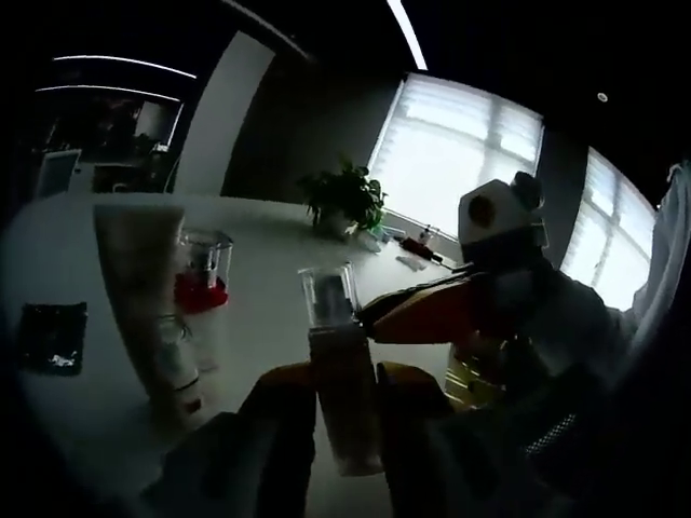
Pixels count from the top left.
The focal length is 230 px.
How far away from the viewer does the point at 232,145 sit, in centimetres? approximately 236.1 cm
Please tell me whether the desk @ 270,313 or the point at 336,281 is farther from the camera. the desk @ 270,313
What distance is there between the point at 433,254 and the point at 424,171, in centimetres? approximately 127.1 cm
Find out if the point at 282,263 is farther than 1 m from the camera nope
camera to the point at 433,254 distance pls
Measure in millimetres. approximately 1354 mm
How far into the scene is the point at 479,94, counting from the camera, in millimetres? approximately 1751 mm
